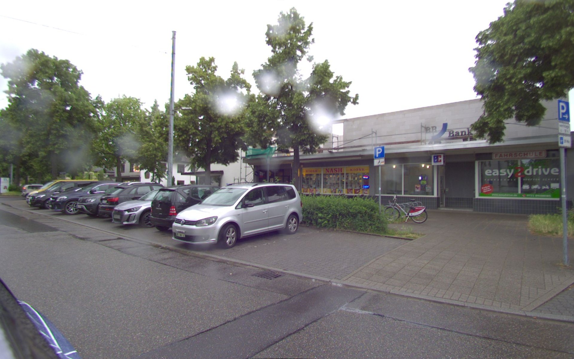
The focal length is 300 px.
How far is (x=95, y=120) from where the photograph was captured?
33.0 m

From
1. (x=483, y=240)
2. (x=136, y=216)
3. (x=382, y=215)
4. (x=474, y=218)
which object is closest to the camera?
(x=483, y=240)

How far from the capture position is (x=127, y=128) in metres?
33.6

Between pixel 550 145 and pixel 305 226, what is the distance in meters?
13.0

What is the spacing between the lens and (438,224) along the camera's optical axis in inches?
471

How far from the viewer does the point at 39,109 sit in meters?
26.2

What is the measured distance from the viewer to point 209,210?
759cm

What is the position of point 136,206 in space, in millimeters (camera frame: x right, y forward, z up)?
(-5386, 11021, -1001)

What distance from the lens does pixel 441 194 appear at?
1884cm

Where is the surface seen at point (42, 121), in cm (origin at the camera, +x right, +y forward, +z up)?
(-2080, 2582, 482)

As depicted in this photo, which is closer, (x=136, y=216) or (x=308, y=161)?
(x=136, y=216)

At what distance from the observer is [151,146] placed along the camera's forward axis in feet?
93.0

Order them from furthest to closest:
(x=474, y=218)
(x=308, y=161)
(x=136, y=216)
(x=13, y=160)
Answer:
(x=13, y=160) > (x=308, y=161) > (x=474, y=218) > (x=136, y=216)

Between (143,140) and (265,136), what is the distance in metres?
19.5

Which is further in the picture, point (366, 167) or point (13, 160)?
point (13, 160)

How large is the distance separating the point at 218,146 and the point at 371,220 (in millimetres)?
13481

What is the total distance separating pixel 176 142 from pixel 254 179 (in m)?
8.46

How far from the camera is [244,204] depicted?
7.98 m

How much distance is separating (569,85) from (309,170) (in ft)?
56.3

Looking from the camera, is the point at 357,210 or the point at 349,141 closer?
the point at 357,210

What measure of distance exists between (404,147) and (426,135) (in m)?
1.43

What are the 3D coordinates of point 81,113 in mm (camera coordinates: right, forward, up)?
(-19480, 28927, 6114)

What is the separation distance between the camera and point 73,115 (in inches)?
1036
